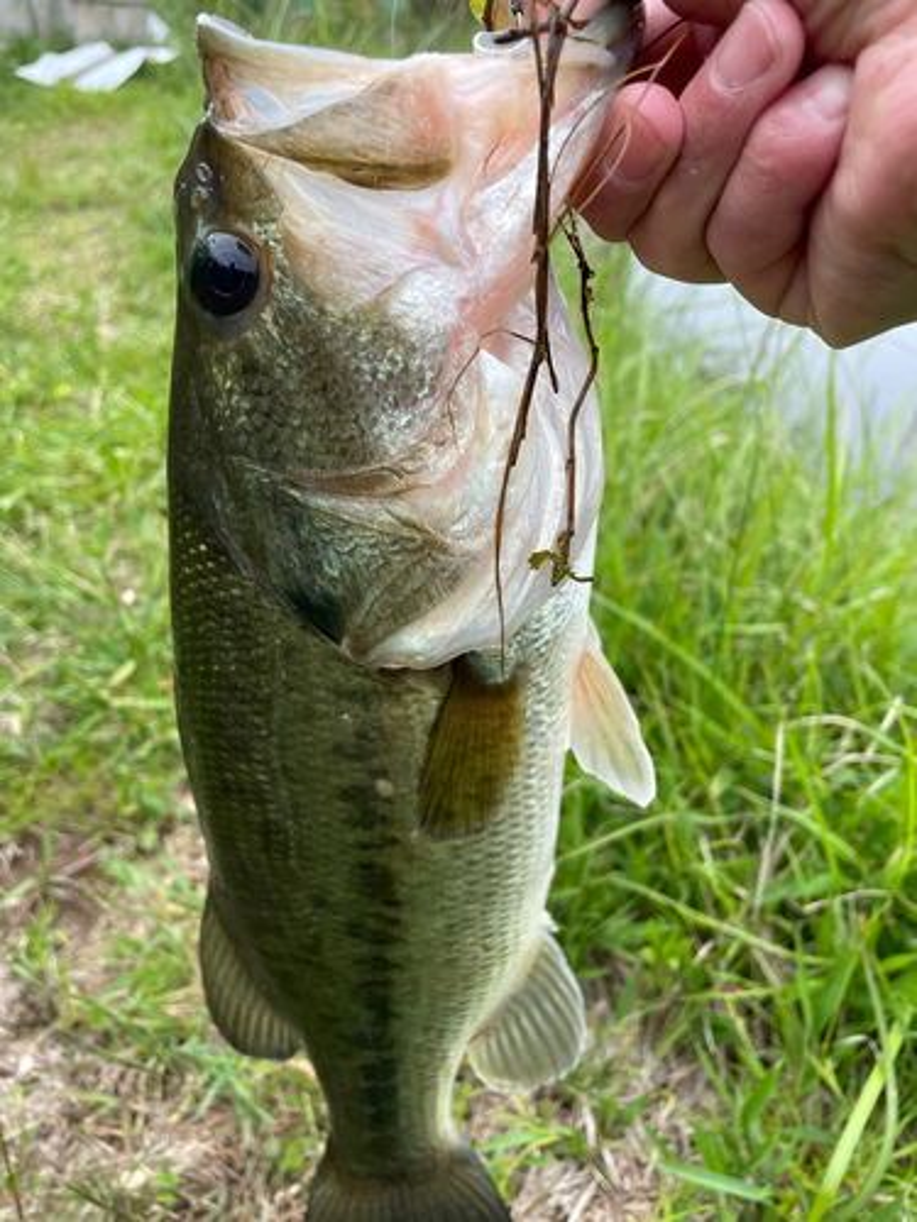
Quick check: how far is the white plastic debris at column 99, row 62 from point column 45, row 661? roughly 253.8 centimeters
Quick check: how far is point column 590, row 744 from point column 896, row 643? roughly 50.4 centimeters
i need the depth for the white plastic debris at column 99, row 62 roughly 325.9 centimeters
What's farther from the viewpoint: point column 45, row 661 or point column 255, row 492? point column 45, row 661
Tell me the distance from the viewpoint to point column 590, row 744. roughly 71.2 centimeters
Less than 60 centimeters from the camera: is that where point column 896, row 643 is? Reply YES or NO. NO
